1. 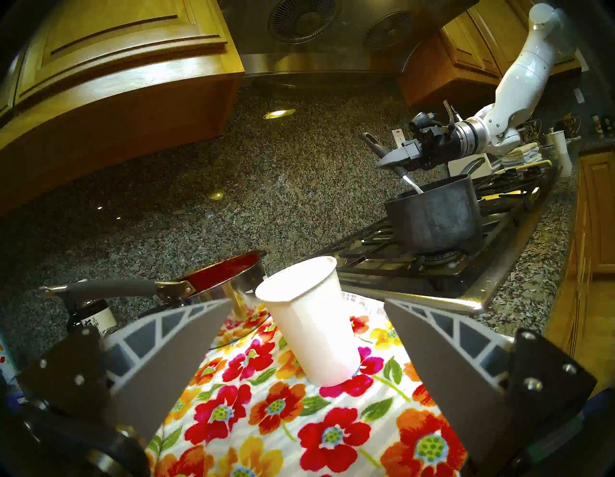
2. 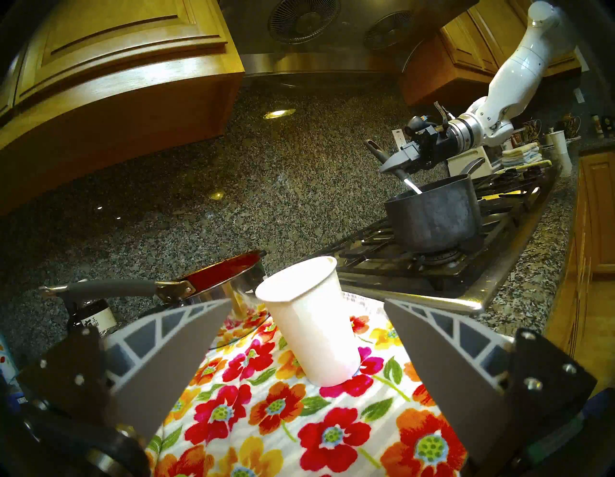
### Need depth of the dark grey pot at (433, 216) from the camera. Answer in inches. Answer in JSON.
{"result_in": 13.0}

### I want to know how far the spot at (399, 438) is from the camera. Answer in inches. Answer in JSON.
{"result_in": 5.3}

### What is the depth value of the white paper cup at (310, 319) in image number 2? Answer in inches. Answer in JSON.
{"result_in": 7.5}

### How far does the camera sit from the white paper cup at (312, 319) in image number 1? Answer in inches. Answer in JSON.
{"result_in": 7.5}

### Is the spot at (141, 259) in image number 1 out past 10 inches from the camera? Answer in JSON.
{"result": true}

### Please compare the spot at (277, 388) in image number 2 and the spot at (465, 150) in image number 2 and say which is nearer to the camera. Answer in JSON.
{"result": "spot at (277, 388) in image number 2"}

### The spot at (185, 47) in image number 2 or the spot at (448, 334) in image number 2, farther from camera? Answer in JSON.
{"result": "spot at (185, 47) in image number 2"}

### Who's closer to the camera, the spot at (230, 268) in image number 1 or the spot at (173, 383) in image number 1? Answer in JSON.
{"result": "spot at (173, 383) in image number 1"}

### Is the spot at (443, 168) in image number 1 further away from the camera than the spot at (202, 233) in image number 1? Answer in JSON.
{"result": true}

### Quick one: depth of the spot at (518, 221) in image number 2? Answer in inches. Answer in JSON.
{"result_in": 14.9}

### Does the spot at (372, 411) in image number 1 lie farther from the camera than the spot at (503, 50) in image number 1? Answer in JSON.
{"result": false}

